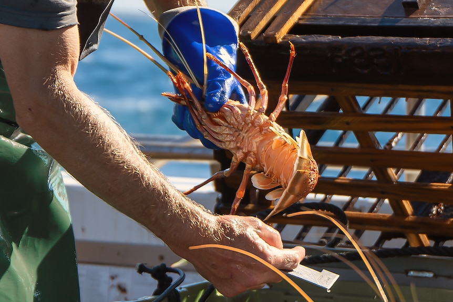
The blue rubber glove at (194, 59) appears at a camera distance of 133 cm.
